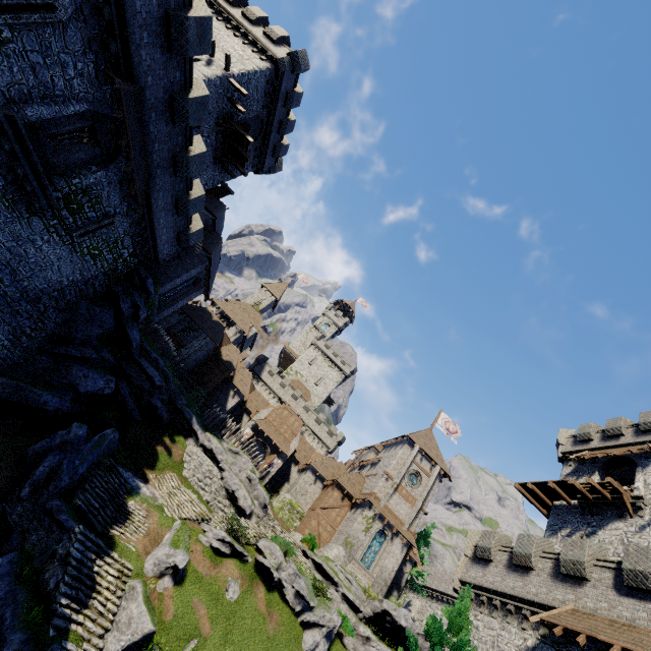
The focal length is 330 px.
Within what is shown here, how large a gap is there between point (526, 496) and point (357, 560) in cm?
1689

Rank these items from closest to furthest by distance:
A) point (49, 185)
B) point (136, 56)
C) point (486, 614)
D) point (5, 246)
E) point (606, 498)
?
point (136, 56), point (49, 185), point (5, 246), point (486, 614), point (606, 498)

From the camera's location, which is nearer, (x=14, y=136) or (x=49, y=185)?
(x=14, y=136)

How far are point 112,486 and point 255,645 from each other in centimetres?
1237

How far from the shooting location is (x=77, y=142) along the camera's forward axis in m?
15.3

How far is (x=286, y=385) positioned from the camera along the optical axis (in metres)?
58.5

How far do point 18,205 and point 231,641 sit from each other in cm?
2389

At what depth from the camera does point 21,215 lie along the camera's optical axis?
13945 millimetres

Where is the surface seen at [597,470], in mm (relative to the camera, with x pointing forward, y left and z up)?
(26828, -22427, -11947)

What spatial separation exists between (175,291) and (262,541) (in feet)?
69.9

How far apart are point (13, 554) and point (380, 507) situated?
98.0ft

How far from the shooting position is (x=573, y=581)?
1622 centimetres

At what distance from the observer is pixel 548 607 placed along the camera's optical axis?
1617 centimetres

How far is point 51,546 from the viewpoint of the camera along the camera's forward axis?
1463 cm

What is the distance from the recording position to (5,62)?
1020cm

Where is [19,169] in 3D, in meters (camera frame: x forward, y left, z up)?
(12.26, 11.51, 5.88)

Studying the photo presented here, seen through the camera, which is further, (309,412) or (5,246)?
(309,412)

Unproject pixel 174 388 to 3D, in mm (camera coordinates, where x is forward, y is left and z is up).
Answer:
(28562, 13255, -5489)

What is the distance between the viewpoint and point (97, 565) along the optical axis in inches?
611

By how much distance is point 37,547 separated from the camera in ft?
48.1

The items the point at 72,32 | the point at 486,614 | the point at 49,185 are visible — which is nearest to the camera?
the point at 72,32

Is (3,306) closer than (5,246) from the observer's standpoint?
No

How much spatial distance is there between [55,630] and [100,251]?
1722 centimetres
